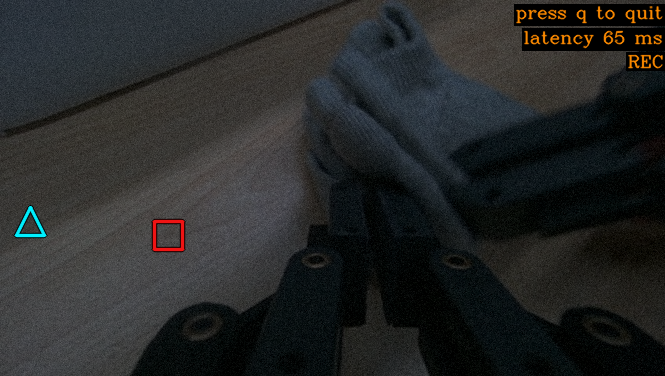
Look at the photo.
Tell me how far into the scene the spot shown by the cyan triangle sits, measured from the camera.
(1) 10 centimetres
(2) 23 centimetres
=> (1)
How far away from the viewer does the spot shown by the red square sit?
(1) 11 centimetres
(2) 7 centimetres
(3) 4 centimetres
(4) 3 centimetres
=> (1)
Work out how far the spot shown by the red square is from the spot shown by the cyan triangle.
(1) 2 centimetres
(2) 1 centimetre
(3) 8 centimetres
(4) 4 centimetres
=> (4)
